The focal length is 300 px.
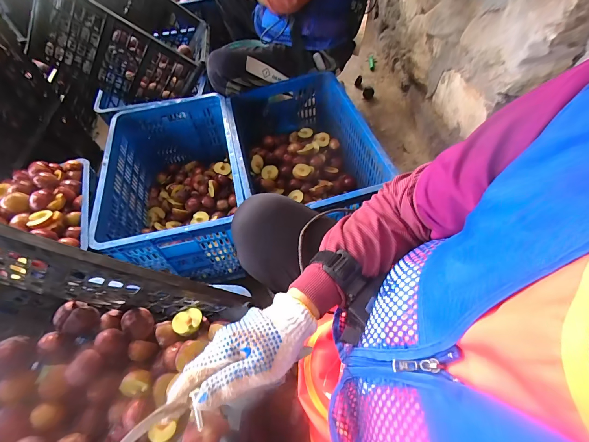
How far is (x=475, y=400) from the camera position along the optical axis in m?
0.194

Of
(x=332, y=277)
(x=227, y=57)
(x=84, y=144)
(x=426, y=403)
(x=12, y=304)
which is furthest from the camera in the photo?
(x=84, y=144)

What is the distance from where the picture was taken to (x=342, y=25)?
3.198 ft

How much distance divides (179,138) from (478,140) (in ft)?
3.522

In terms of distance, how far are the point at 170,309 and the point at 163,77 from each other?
2.872 feet

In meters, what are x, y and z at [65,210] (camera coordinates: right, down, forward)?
(-0.554, -0.024, 0.715)

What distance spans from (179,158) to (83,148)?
38.0 centimetres

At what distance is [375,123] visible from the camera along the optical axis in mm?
1307

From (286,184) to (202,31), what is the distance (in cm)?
77.3

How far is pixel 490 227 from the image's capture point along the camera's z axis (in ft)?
0.713

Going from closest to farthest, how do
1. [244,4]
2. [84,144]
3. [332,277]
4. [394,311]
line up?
[394,311]
[332,277]
[244,4]
[84,144]

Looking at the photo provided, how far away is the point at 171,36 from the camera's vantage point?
126.1 centimetres

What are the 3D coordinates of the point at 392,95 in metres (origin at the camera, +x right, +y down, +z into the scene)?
(0.451, -0.581, 1.389)

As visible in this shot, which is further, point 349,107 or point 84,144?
point 84,144

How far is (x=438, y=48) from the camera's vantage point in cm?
100.7

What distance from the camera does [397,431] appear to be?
24.1cm

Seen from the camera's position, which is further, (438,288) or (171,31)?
(171,31)

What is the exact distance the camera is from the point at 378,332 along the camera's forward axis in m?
0.286

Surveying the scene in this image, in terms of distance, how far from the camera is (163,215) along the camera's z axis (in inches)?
39.74

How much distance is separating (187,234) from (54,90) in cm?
85.1

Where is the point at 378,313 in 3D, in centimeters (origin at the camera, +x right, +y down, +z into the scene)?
(8.3, 9.1, 29.8)

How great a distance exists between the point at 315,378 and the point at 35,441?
0.424 metres
